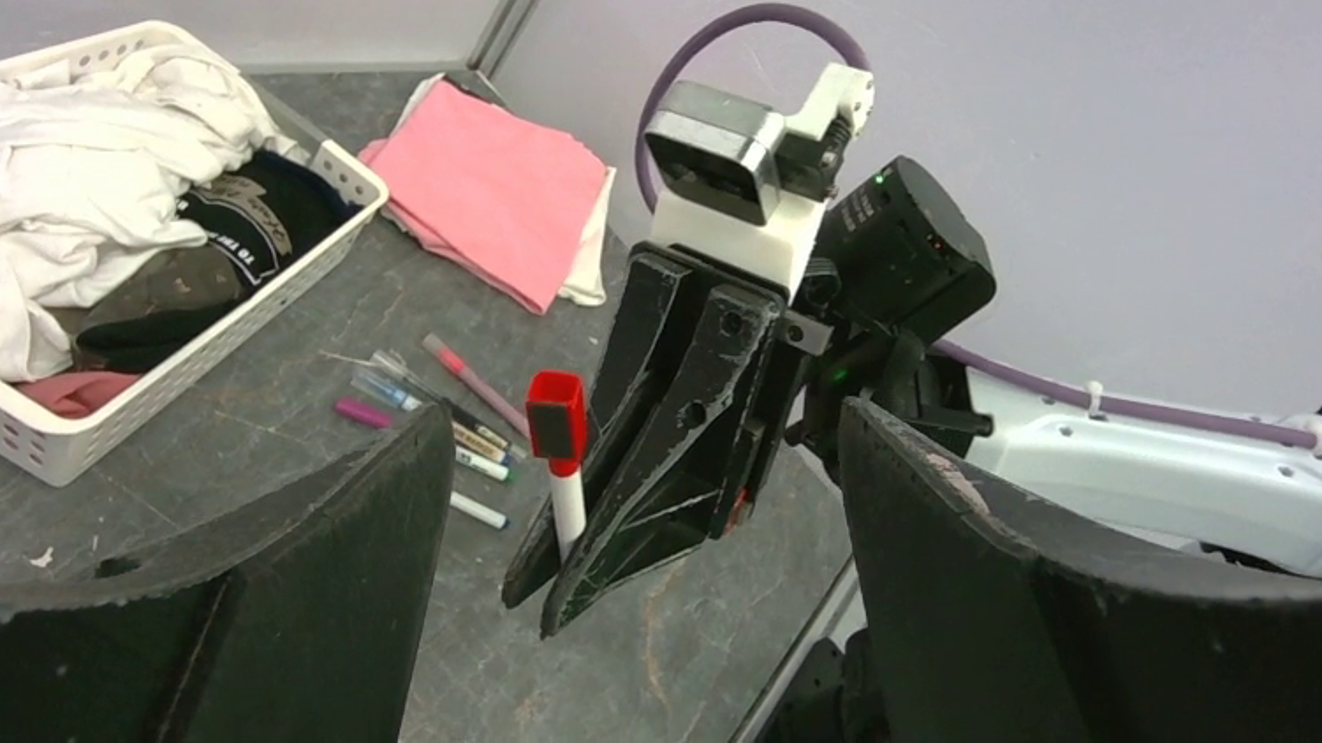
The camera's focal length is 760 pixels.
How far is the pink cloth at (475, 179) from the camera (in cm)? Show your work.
True span ≈ 20.1 cm
Edge pixels: (397, 133), (579, 240)
Span in pixels = √((579 - 397)² + (240 - 133)²) = 211 px
Depth = focal length · true span / span in pixels = 760 · 20.1 / 211 = 72.4 cm
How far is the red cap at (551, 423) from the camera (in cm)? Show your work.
True span ≈ 1.5 cm
Edge pixels: (528, 423), (587, 423)
Span in pixels = 587 - 528 = 59 px
Depth = focal length · true span / span in pixels = 760 · 1.5 / 59 = 19.3 cm
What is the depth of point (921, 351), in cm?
33.3
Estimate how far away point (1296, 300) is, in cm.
59.7
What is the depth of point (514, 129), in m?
0.81
